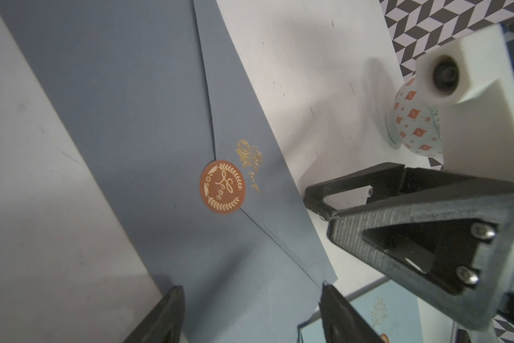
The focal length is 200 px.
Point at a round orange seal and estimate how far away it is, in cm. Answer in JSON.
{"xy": [222, 183], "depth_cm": 12.7}
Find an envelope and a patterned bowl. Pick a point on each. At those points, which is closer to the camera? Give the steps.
Envelope: pixel (132, 57), depth ≈ 10.8 cm
Patterned bowl: pixel (412, 121), depth ≈ 25.0 cm
Comparison: 10.8 < 25.0
Closer to the camera: envelope
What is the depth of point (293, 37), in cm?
19.7
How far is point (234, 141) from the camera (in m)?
0.137
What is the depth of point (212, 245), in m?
0.117
